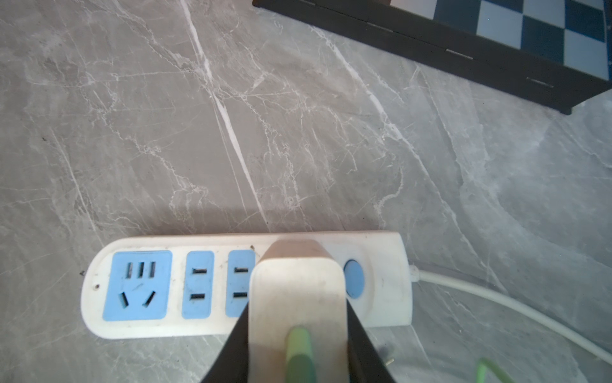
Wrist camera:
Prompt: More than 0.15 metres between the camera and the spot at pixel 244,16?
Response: Yes.

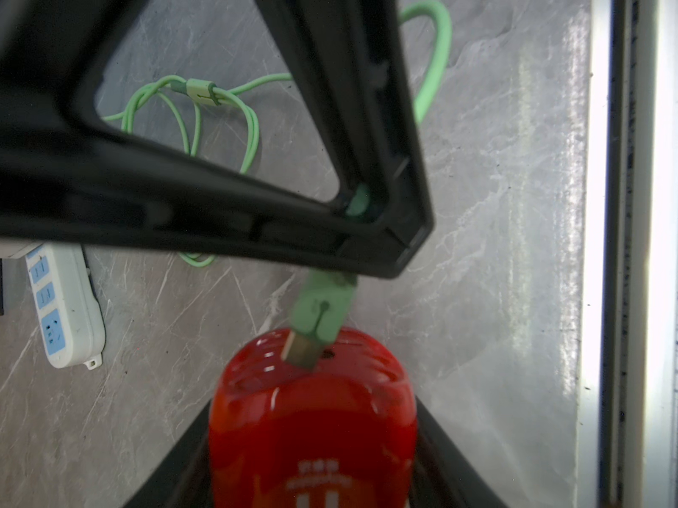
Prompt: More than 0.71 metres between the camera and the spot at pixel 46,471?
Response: No.

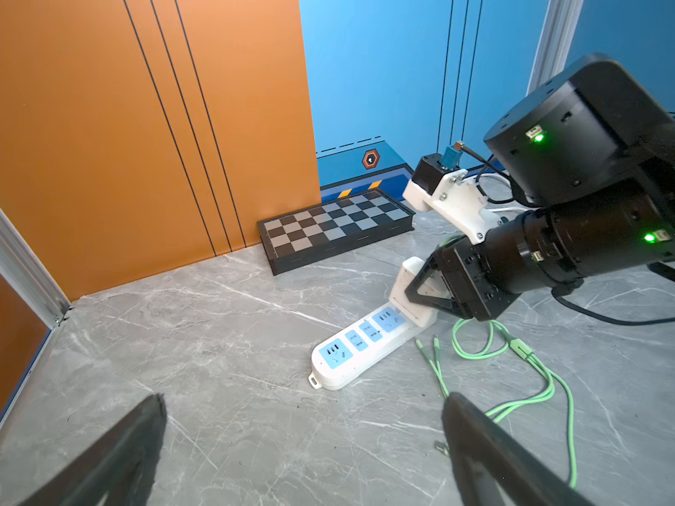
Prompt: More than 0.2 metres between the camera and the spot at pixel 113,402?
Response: Yes.

